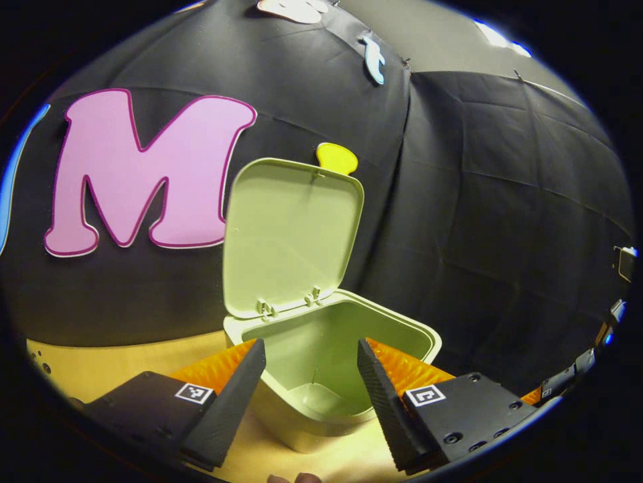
Input: Find the depth of pixel (342, 328). In m, please. Leave out the unit.
Output: 0.323
Input: Could you check if pixel (187, 275) is closer to the camera than 0.75 m? Return a boolean.
Output: true
Input: Less than 0.5 m from the camera: is that where pixel (433, 216) is? Return a boolean.
Output: false
Input: ok so pixel (203, 351) and pixel (246, 231), which one is further away from the camera in this shot
Output: pixel (203, 351)
